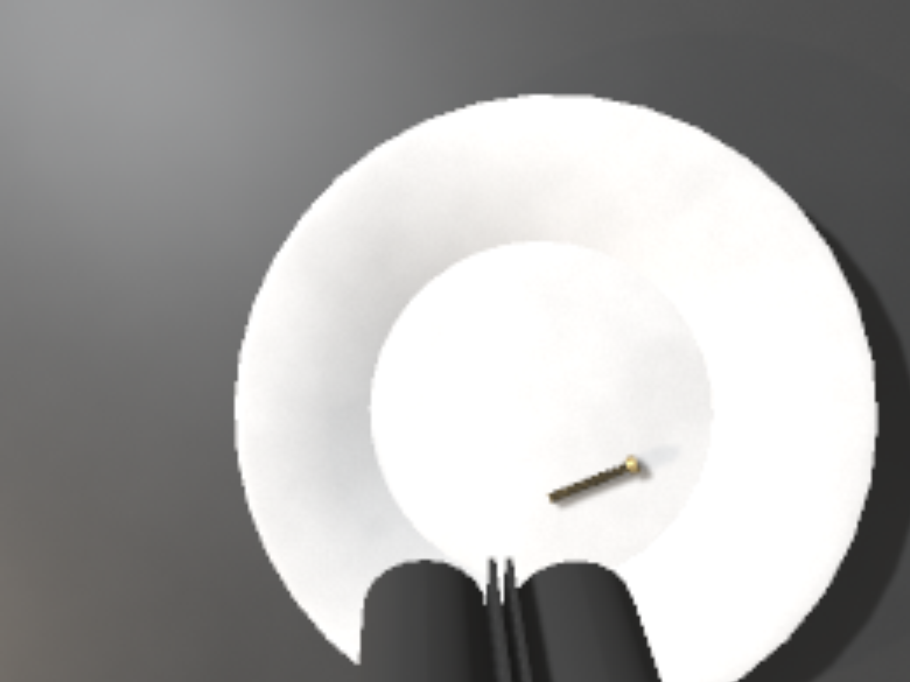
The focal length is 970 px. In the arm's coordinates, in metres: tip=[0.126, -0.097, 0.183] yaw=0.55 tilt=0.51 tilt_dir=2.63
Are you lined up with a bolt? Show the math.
Bolt: at (593, 480)
Where the gripper would land: (593, 501)
Error right in the picture ~ 0.000 m
Error up in the picture ~ 0.006 m
Picture right, in the arm's axes = (cos(yaw), sin(yaw)) = (cos(0.55), sin(0.55)) = (0.853, 0.523)
Picture up, in the arm's axes = (-sin(yaw), cos(yaw)) = (-0.523, 0.853)
Move = error right * picture right + error up * picture up = 0.000 * (0.853, 0.523) + 0.006 * (-0.523, 0.853) = (-0.003, 0.005) m
Goal = tip + move = (0.126, -0.097) + (-0.003, 0.005) = (0.123, -0.092) m
Distance to move = sqrt((-0.003)**2 + 0.005**2) = 0.006 m
Lined up (within 0.02 m)? 0.006 < 0.02, so yes
